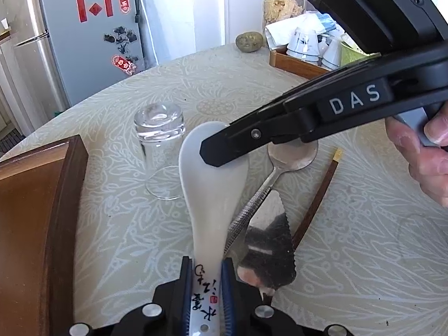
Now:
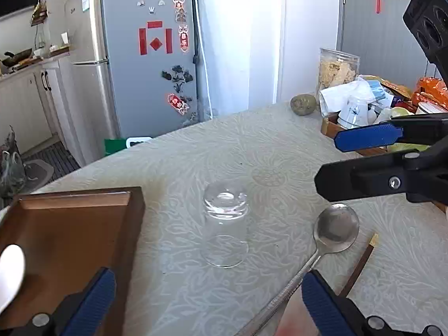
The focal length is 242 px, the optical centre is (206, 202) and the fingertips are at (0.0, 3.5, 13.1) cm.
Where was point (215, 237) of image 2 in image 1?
[161, 169]
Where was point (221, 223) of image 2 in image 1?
[159, 146]
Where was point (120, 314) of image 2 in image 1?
[68, 269]
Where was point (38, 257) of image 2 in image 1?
out of view
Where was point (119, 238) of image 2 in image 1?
[59, 186]
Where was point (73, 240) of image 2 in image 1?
[19, 204]
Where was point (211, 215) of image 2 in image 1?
[147, 140]
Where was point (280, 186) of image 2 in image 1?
[228, 114]
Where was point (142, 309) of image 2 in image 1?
[90, 258]
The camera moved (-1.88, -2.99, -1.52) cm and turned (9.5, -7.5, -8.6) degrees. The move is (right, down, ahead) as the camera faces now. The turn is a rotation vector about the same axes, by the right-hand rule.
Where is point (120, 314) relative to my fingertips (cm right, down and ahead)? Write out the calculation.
Match in image 1: (68, 269)
Lens distortion: too large to triangulate
Estimated depth ~ 16.2 cm
Right of the camera ~ -6.6 cm
Down from the camera ~ 8.5 cm
Offset = (right, down, depth) - fingertips = (-6.6, 8.5, 16.2) - (0.0, 3.5, 13.1) = (-6.6, 5.0, 3.1) cm
Would closing now pinch that exact spot? no
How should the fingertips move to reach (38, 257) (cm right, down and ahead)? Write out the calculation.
Match in image 1: out of view, so can't triangulate
Estimated depth ~ 19.8 cm
Right of the camera ~ -17.0 cm
Down from the camera ~ 5.6 cm
Offset = (right, down, depth) - fingertips = (-17.0, 5.6, 19.8) - (0.0, 3.5, 13.1) = (-17.0, 2.1, 6.7) cm
Would closing now pinch that exact spot? no
